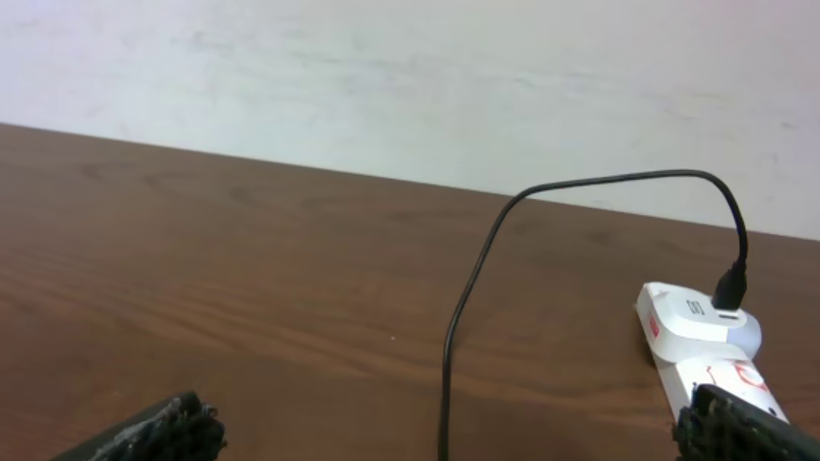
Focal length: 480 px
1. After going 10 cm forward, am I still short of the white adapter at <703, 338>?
Yes.
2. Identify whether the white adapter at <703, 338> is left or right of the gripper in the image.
right
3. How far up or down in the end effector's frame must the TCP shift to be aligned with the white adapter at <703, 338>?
Down: 10.9 cm.
